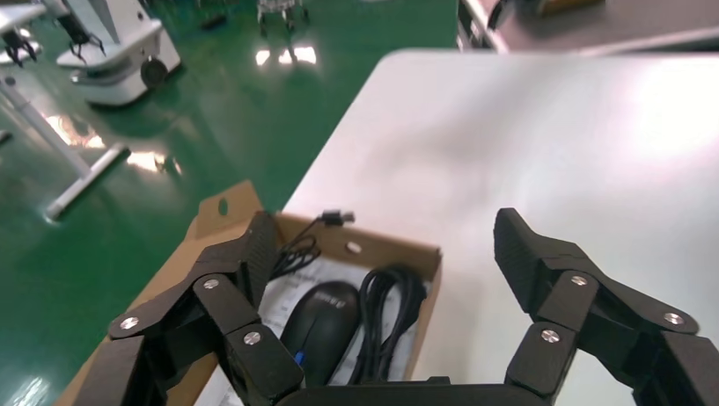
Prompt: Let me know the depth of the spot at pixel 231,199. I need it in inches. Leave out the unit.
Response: 18.4

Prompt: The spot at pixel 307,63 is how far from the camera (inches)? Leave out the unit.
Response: 83.6

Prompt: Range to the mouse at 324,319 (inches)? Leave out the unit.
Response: 13.0

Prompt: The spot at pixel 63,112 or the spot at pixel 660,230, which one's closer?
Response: spot at pixel 660,230

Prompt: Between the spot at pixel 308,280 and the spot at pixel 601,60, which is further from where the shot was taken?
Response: spot at pixel 601,60

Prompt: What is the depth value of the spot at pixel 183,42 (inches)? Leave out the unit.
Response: 98.6

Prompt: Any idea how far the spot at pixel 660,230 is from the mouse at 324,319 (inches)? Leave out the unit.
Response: 12.8

